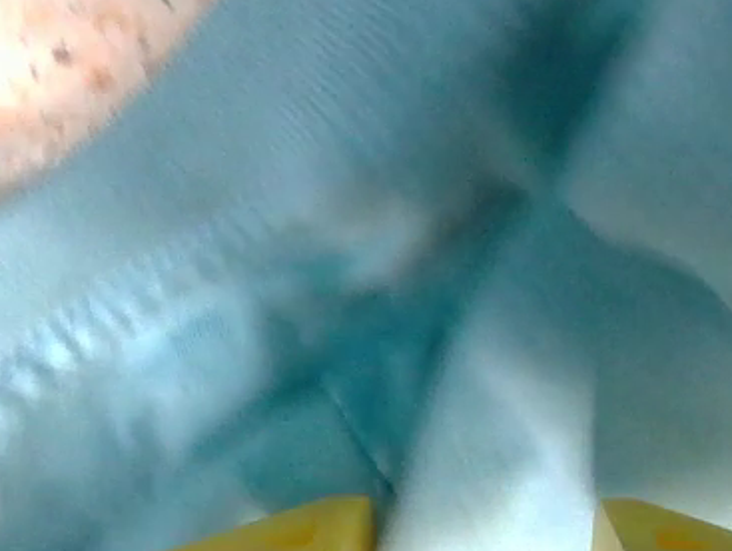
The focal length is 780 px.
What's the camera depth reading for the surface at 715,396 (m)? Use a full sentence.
The range from the camera to the surface at 715,396 is 0.102 metres.
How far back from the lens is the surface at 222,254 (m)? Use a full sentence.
From the viewpoint of this photo, the surface at 222,254 is 0.104 metres away.
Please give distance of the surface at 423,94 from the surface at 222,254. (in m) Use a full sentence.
The surface at 423,94 and the surface at 222,254 sit about 0.033 metres from each other.
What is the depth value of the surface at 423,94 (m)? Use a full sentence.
The camera is separated from the surface at 423,94 by 0.096 metres.
